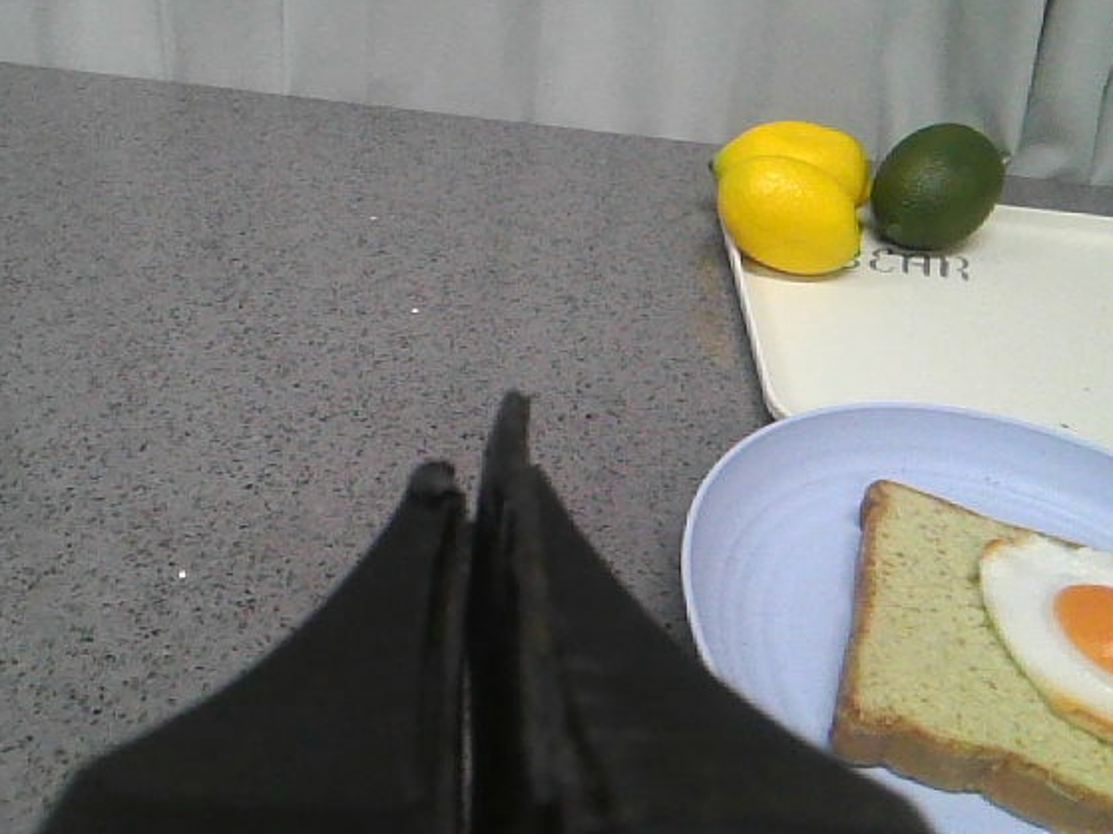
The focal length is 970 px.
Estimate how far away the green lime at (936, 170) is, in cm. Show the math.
Actual size ~ 7.2 cm
Edges: (936, 124), (936, 249)
Size in pixels = 249 - 124 = 125 px
Depth = focal length * actual size / size in pixels = 970 * 7.2 / 125 = 55.9 cm
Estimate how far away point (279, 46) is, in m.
0.708
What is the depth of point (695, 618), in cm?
29.5
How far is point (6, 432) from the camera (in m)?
0.387
